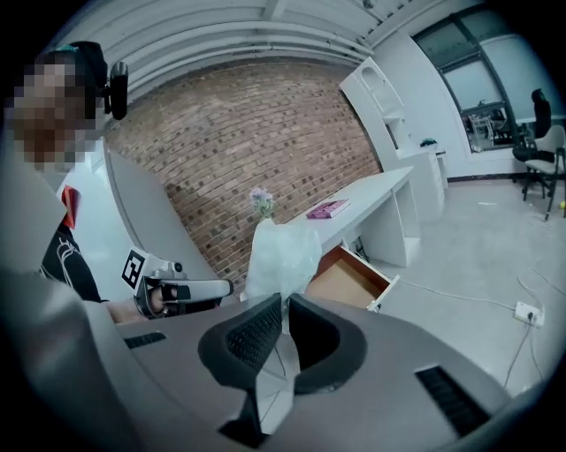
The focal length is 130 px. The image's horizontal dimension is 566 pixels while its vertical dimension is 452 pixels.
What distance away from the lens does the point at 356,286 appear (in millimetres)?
557

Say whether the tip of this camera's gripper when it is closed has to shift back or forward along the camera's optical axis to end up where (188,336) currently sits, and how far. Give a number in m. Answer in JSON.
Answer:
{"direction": "back", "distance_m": 0.063}

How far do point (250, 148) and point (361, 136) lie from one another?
1.429 m

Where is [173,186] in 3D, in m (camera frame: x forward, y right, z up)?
(0.808, -0.833, 0.304)

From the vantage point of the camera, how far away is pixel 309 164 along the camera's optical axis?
1165 mm

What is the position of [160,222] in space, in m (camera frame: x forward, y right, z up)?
(0.525, -0.623, 0.021)

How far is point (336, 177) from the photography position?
4.180ft

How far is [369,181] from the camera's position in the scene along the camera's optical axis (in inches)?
39.56

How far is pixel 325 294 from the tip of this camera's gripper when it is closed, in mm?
574

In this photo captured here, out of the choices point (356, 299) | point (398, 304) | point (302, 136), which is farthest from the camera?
point (302, 136)

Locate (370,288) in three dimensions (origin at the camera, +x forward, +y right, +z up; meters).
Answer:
(0.529, 0.404, -0.287)

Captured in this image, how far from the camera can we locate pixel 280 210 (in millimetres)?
1101

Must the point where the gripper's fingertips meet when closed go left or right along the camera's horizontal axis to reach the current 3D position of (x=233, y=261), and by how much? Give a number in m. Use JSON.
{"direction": "left", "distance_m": 0.401}

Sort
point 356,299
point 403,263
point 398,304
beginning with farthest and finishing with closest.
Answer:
point 403,263
point 398,304
point 356,299

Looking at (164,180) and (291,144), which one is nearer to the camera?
(164,180)

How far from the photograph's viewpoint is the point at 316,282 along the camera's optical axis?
0.635 m

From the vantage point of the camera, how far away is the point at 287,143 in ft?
3.550

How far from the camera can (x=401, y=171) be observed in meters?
0.794

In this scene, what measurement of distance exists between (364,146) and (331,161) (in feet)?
2.234

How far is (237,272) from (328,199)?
96.8 cm

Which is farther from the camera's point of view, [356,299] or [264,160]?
[264,160]

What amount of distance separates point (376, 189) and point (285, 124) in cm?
97.9

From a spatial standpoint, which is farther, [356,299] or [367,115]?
[367,115]

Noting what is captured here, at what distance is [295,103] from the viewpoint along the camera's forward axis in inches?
42.25

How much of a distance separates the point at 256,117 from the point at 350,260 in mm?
1323

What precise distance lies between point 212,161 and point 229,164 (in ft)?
0.437

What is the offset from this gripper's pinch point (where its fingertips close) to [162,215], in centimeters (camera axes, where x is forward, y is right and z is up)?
(46.4, -65.6, 11.4)
